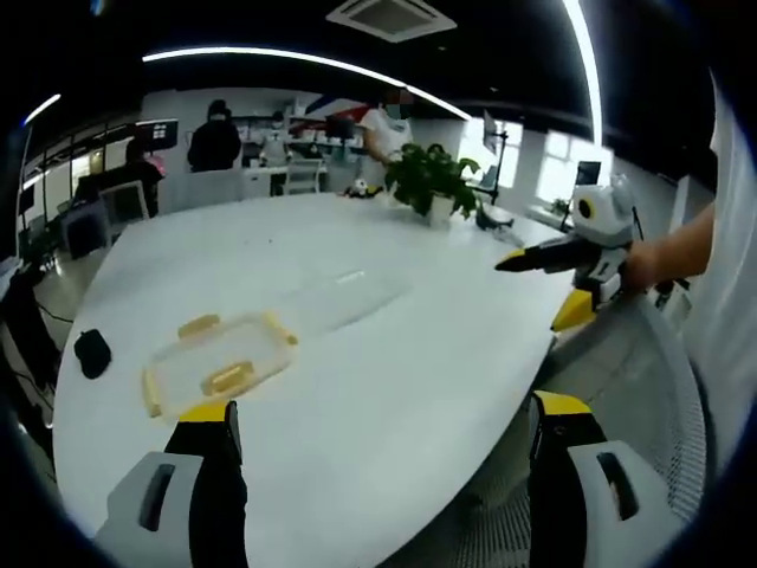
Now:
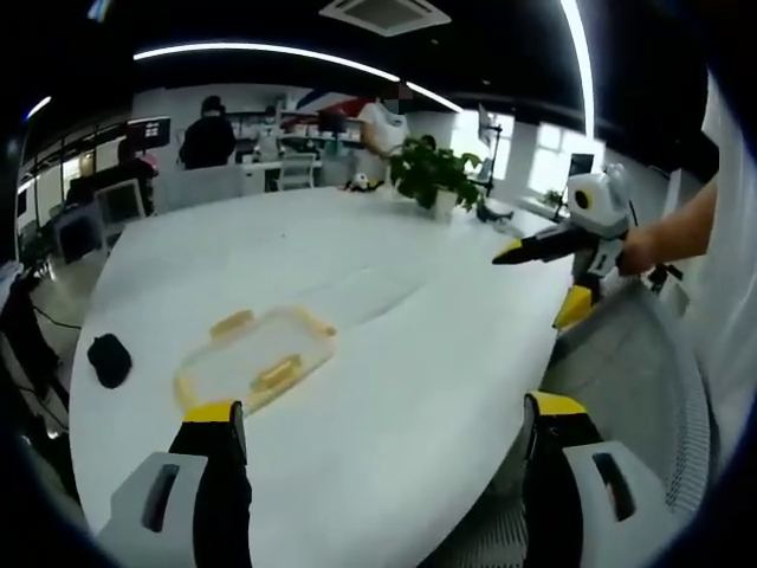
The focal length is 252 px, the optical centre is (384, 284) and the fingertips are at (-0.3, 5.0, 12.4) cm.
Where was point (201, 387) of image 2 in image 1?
[167, 383]
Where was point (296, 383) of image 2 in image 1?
[249, 389]
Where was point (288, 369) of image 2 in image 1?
[237, 375]
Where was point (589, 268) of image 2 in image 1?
[590, 273]
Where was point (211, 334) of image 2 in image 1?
[179, 334]
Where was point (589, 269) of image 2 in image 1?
[590, 274]
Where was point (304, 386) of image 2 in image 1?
[258, 391]
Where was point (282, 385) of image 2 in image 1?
[233, 389]
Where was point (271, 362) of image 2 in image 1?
[224, 367]
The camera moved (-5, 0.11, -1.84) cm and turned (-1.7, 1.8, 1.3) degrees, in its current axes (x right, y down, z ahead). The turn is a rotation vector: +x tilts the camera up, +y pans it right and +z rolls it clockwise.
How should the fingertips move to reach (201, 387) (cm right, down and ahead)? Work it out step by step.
Match in image 1: (167, 383)
Lens distortion: too large to triangulate
Estimated depth ≈ 19.5 cm
Right of the camera ≈ -19.2 cm
Down from the camera ≈ 10.7 cm
Offset = (right, down, depth) − fingertips = (-19.2, 10.7, 19.5) − (-0.3, 5.0, 12.4) = (-18.9, 5.7, 7.1) cm
Would the fingertips close on that exact spot? no
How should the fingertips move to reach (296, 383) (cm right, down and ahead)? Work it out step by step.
Match in image 1: (249, 389)
Lens distortion: too large to triangulate
Estimated depth ≈ 23.2 cm
Right of the camera ≈ -9.0 cm
Down from the camera ≈ 10.2 cm
Offset = (right, down, depth) − fingertips = (-9.0, 10.2, 23.2) − (-0.3, 5.0, 12.4) = (-8.7, 5.2, 10.8) cm
Would the fingertips close on that exact spot? no
